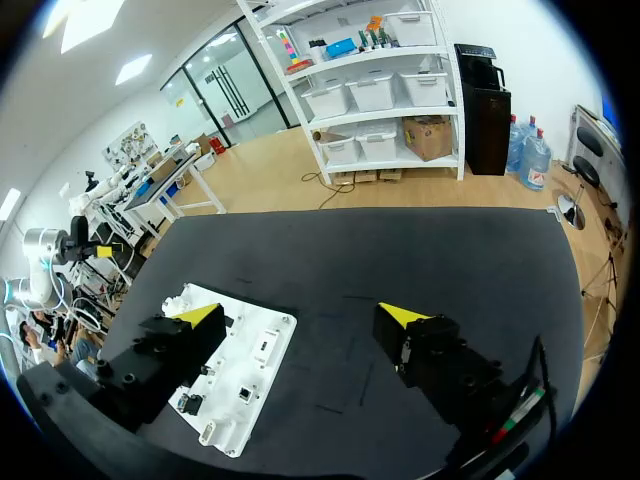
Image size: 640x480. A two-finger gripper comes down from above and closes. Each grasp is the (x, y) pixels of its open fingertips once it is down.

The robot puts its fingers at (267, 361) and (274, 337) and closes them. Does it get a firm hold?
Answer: No

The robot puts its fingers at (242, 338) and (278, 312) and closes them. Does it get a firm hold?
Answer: No

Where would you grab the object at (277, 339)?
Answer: [[263, 378], [277, 320]]

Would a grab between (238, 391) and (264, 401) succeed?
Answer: Yes

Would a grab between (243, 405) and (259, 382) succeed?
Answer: Yes

